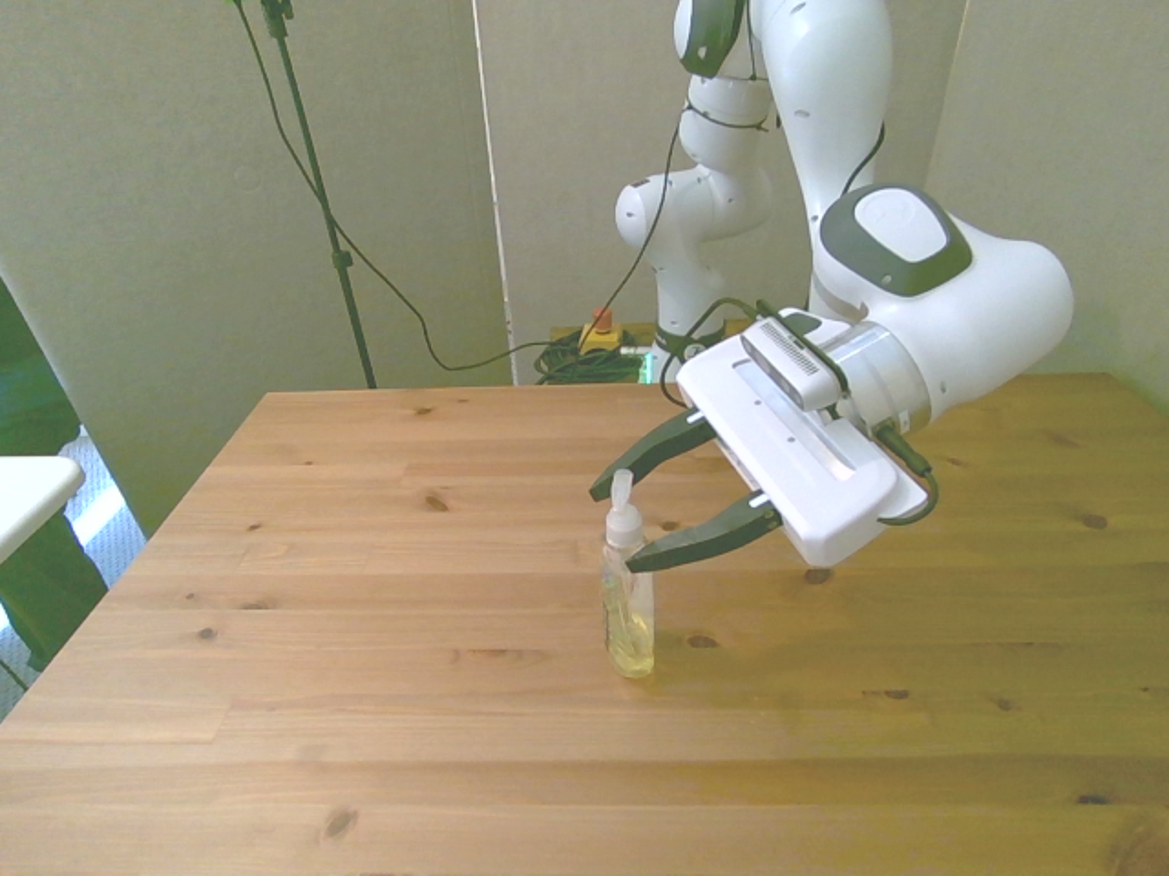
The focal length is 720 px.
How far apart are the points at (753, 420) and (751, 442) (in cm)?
2.0
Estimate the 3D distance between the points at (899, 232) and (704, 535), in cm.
24.5
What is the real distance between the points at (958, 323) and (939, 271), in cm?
3.9
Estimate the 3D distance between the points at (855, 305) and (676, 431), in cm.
16.0
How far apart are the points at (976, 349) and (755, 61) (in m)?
0.35
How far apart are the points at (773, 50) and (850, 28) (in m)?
0.06
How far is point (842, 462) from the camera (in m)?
0.45
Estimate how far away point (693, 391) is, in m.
0.54
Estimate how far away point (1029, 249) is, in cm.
48.0
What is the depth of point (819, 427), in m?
0.48
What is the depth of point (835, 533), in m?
0.42
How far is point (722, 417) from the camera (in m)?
0.51
